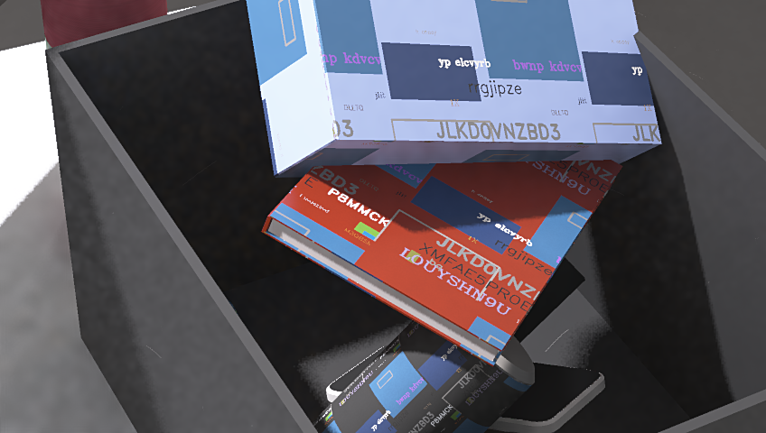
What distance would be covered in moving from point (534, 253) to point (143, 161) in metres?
0.265

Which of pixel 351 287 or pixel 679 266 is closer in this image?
pixel 679 266

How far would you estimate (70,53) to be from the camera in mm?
1116

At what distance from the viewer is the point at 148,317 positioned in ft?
3.567

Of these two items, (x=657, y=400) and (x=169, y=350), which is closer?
(x=169, y=350)

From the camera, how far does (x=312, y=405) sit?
1.211 m

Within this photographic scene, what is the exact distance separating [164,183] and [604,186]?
0.880ft

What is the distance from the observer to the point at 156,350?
1.094 m

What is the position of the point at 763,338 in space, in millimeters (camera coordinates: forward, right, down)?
(1101, 206, 66)

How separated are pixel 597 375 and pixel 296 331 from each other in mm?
237

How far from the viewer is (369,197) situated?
3.394 feet

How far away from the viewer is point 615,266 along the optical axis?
1.232 metres

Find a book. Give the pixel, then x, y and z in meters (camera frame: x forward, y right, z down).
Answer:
(445, 236), at (1.031, 0.032, 0.010)

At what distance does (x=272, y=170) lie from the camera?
124.3 centimetres

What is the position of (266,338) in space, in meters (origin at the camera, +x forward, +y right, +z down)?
(1.253, -0.072, 0.075)

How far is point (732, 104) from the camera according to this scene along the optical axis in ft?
9.708

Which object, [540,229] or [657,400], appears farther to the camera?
[657,400]

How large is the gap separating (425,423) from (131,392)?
0.238m
